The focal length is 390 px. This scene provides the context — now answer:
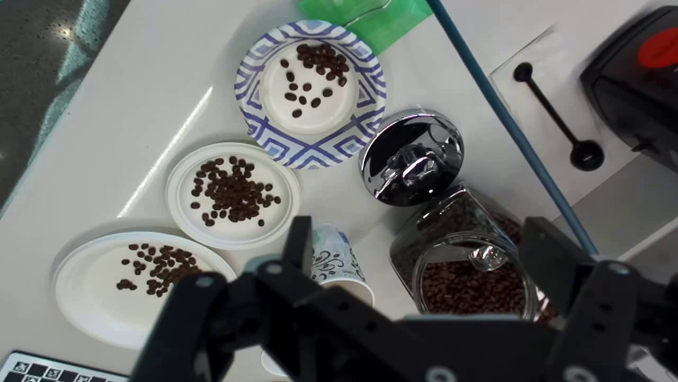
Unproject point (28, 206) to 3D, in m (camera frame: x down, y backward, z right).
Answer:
(0.015, -0.425, -0.342)

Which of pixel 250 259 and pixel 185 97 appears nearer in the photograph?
pixel 185 97

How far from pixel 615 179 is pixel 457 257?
301 mm

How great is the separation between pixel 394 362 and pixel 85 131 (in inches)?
16.84

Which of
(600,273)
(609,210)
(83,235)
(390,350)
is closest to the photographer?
(390,350)

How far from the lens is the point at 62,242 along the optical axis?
456mm

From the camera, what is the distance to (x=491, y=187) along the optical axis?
0.52m

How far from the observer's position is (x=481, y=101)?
1.474 feet

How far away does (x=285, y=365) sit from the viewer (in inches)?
4.26

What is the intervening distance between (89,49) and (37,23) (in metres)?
0.13

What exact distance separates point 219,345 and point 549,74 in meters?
0.47

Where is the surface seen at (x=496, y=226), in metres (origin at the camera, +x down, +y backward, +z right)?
(0.035, -0.406, 0.161)

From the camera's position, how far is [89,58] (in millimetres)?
1145

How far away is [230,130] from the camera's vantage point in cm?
41.6

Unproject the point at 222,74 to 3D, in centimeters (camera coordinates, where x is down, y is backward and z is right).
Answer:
(-11.6, -38.3, -11.8)

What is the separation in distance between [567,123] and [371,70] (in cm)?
28.0

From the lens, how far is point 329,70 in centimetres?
39.6

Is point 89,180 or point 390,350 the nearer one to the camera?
point 390,350

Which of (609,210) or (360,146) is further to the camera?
(609,210)

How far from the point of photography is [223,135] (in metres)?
0.42

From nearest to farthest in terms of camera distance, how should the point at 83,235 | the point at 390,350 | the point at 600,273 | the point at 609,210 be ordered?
the point at 390,350
the point at 600,273
the point at 83,235
the point at 609,210

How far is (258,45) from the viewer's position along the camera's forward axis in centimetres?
34.1

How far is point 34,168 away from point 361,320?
17.93 inches
